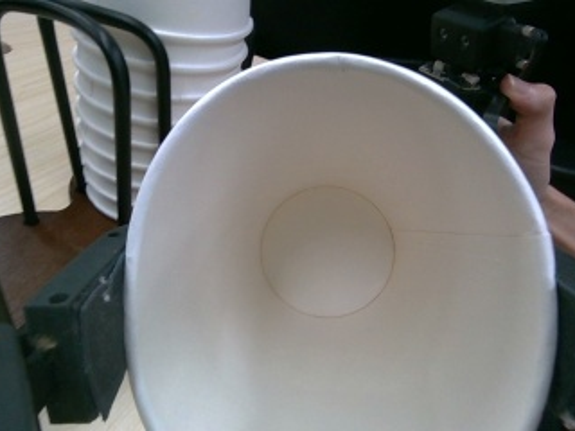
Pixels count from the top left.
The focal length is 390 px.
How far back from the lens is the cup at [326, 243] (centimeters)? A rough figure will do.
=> 12 centimeters
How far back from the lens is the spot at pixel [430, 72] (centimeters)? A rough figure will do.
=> 27 centimeters
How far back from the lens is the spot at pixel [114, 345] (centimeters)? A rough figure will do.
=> 7 centimeters
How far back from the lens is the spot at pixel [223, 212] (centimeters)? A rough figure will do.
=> 9 centimeters
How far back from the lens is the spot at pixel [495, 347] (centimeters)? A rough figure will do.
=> 8 centimeters
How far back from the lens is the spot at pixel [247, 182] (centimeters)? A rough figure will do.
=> 9 centimeters
